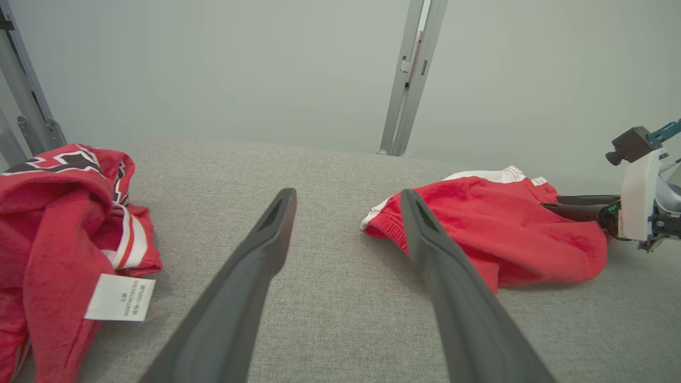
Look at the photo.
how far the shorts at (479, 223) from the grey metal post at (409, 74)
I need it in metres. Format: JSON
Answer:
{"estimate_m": 0.518}
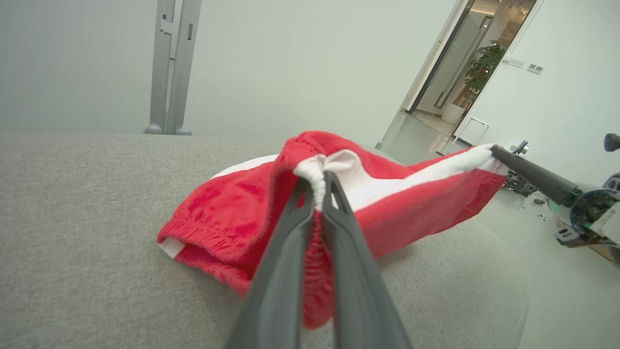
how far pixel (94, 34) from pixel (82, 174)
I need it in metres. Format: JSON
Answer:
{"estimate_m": 0.399}
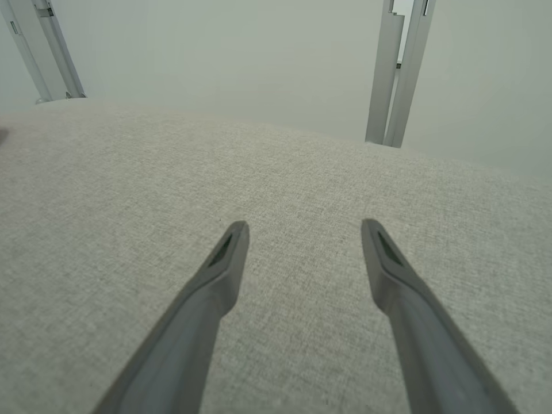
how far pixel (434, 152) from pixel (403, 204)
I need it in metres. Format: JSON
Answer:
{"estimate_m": 0.414}
